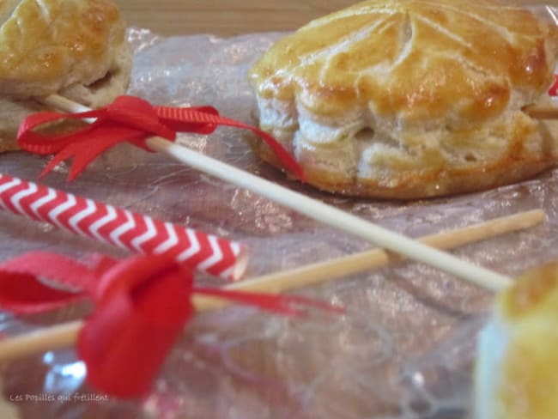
**please estimate depth for the red ribbon bow @ x=128, y=130
Reply in plain English.**
10.7 inches from the camera.

**Checking: how far is the wooden skewer stick @ x=318, y=209 from my camera right now? Reply in plain English.**
9.4 inches from the camera.

**Which is closer to where the photo was taken from, the ribbon tail @ x=271, y=300 or the spot at pixel x=542, y=140? Reply in plain English.**
The ribbon tail @ x=271, y=300 is closer to the camera.

